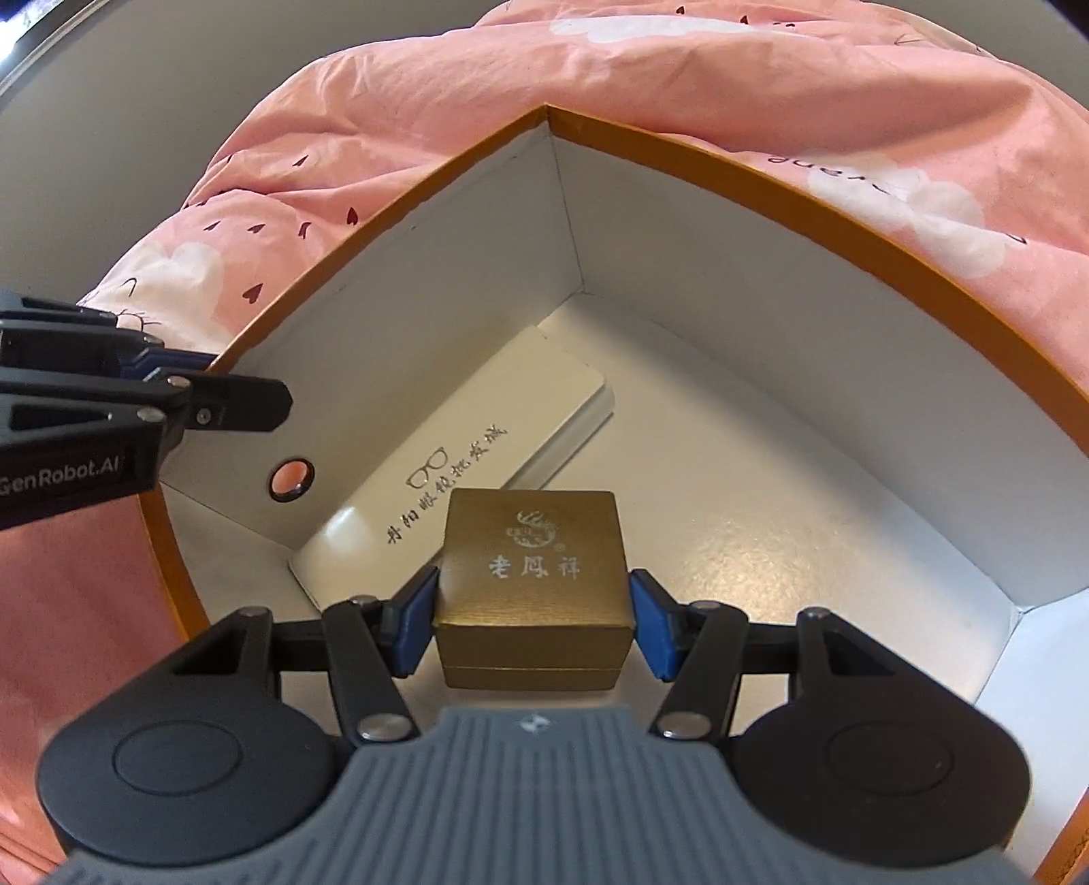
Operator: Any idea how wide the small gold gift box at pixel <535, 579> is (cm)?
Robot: 5 cm
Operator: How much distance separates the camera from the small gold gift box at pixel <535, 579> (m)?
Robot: 0.14 m
